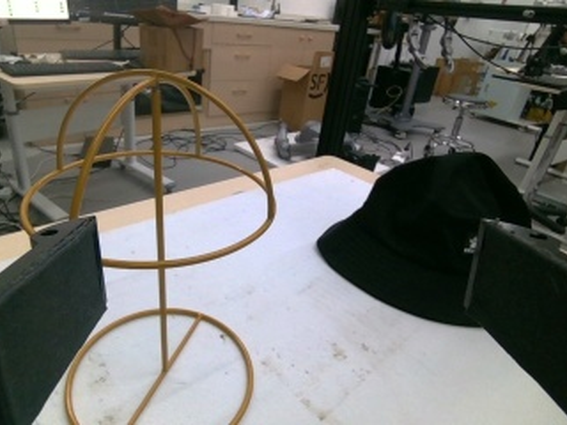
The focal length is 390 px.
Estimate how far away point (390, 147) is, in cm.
317.9
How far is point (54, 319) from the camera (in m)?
0.074
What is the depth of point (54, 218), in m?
1.626
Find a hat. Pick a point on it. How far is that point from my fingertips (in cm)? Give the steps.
Where the fingertips would meet: pixel (279, 238), depth ≈ 11.4 cm
Hat: pixel (399, 248), depth ≈ 50.9 cm
Forward = object depth − fingertip depth = 50.9 − 11.4 = 39.5 cm
Right of the fingertips ≈ 19.3 cm
Down from the fingertips ≈ 4.0 cm
Distance = √(forward² + right² + down²) = √(39.5² + 19.3² + 4.0²) = 44.1 cm
